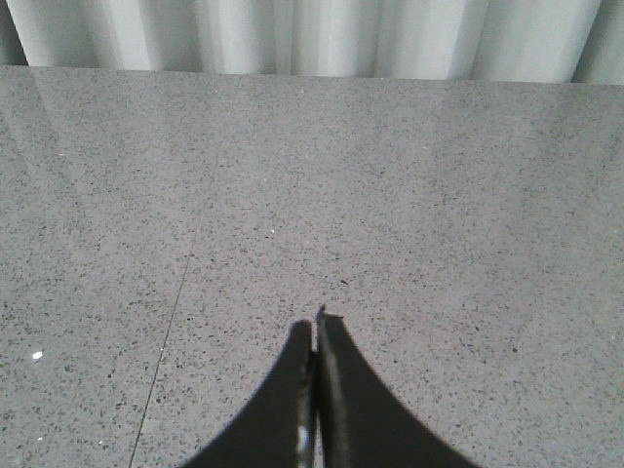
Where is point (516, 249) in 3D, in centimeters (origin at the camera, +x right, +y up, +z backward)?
(17.3, -2.2, -40.3)

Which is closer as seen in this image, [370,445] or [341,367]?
[370,445]

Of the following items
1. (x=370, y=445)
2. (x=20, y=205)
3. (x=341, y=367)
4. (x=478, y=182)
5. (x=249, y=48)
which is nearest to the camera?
(x=370, y=445)

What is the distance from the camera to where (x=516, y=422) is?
0.290m

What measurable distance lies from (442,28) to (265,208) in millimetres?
353

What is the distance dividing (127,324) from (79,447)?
84mm

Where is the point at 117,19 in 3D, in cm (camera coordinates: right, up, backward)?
(-23.8, 25.2, -60.3)

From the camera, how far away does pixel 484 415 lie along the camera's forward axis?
293 millimetres

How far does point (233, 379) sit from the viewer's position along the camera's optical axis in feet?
1.002

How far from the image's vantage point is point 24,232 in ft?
1.314

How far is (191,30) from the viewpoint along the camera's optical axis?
635mm

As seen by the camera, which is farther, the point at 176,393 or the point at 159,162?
the point at 159,162

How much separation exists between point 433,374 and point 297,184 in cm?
22.0

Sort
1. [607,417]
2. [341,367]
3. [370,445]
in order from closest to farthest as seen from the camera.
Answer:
[370,445] → [341,367] → [607,417]

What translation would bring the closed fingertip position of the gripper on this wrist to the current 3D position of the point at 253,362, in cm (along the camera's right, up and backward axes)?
(-3.9, -5.9, -19.9)

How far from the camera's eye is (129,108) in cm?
56.0

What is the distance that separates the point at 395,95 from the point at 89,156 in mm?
364

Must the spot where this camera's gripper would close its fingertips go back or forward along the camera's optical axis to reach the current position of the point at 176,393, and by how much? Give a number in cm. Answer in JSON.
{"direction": "forward", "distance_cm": 18.1}

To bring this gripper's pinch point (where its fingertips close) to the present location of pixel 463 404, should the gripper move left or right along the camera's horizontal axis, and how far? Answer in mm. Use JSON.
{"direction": "right", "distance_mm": 92}

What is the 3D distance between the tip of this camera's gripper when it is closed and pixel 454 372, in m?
0.227

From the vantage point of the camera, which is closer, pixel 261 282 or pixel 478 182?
pixel 261 282

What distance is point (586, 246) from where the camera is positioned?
16.08 inches

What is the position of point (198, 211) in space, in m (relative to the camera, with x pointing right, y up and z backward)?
(-0.098, 0.010, -0.427)

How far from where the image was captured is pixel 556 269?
0.387 metres

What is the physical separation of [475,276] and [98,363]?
0.278 m

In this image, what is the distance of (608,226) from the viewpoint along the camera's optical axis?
1.404 ft

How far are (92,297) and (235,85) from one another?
0.355 metres
